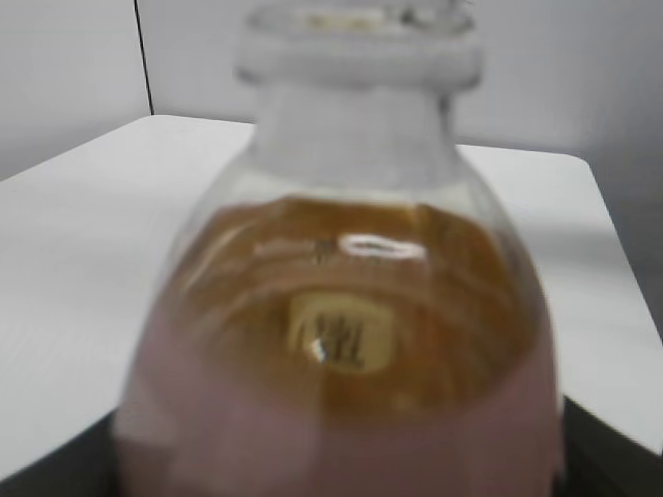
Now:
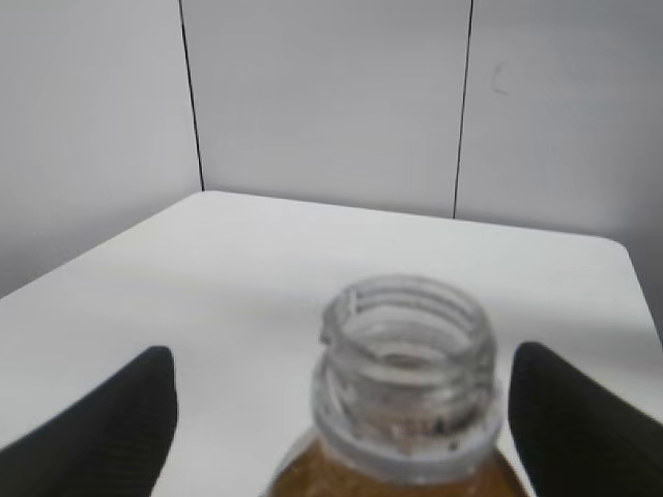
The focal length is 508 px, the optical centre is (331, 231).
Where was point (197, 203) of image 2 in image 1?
[142, 126]
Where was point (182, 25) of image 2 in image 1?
out of view
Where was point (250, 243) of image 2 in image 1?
[204, 163]
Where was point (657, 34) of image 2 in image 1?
out of view
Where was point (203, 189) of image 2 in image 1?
[152, 114]
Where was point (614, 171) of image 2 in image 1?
[580, 83]
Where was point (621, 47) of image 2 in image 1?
out of view
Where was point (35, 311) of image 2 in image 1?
out of view
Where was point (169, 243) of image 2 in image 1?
[116, 164]
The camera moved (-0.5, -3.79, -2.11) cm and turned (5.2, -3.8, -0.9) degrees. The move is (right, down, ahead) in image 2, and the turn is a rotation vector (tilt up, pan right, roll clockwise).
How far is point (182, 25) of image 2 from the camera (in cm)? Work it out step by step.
Match in image 1: out of view, so can't triangulate
Depth by eye: about 69.0 cm
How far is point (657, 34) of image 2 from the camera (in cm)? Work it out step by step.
Match in image 1: out of view, so can't triangulate
Depth by eye: about 50.8 cm
